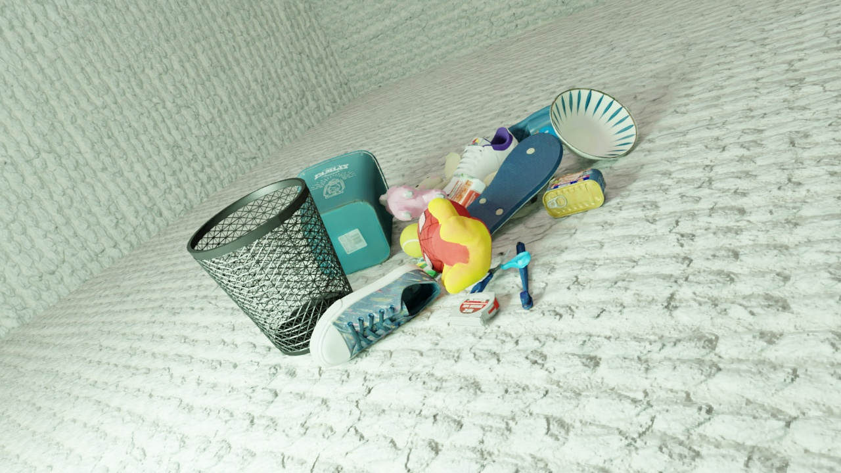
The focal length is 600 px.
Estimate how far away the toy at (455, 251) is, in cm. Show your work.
Edge pixels: (449, 199), (450, 293)
Real size across the line of sight ≈ 15.4 cm
Apparent size = √((450 − 449)² + (293 − 199)²) = 94 px
Distance from the camera = focal length × real size / apparent size = 600 × 15.4 / 94 = 98.3 cm
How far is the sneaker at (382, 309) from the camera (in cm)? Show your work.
Edge pixels: (311, 354), (429, 274)
Real size across the line of sight ≈ 22.3 cm
Apparent size = √((429 − 311)² + (354 − 274)²) = 143 px
Distance from the camera = focal length × real size / apparent size = 600 × 22.3 / 143 = 93.6 cm
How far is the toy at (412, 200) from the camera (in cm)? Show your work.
Edge pixels: (379, 198), (445, 197)
Real size across the line of sight ≈ 12.9 cm
Apparent size = √((445 − 379)² + (198 − 197)²) = 66 px
Distance from the camera = focal length × real size / apparent size = 600 × 12.9 / 66 = 117.3 cm
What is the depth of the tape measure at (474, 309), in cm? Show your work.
Edge pixels: (451, 311), (498, 308)
Real size across the line of sight ≈ 6.8 cm
Apparent size = √((498 − 451)² + (311 − 308)²) = 47 px
Distance from the camera = focal length × real size / apparent size = 600 × 6.8 / 47 = 86.8 cm
